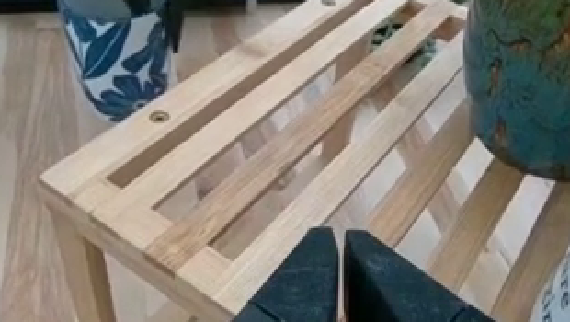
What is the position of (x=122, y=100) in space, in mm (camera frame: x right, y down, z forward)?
(-142, -53, 519)

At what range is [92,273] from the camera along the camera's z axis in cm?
26.8

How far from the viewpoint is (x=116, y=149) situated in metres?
0.254

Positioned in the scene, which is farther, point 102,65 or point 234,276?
point 102,65

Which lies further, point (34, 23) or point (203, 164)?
point (34, 23)

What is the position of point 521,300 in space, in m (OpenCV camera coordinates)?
(0.084, 0.050, 0.212)

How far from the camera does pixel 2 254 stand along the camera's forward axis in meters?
0.431

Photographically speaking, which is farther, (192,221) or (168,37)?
(168,37)

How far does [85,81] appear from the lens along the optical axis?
51.7 cm

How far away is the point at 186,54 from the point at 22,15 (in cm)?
21.5

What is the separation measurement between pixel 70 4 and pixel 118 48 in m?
0.051

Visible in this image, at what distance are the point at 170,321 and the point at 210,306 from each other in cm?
19.7

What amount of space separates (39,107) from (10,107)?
1.07 inches

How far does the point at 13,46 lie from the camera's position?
0.642 m

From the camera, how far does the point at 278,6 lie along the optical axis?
743 millimetres

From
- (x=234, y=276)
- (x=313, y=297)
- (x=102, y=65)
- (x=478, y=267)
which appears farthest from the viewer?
(x=102, y=65)

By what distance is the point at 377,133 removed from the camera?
27.2cm

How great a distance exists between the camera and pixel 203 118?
27.8 cm

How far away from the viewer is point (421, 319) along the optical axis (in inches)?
2.74

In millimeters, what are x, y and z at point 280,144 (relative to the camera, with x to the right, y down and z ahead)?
(-2, -7, 263)

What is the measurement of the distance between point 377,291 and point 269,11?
0.683 metres

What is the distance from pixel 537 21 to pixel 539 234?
84 millimetres

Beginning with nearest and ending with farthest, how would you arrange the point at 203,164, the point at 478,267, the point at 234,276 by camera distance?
1. the point at 234,276
2. the point at 203,164
3. the point at 478,267
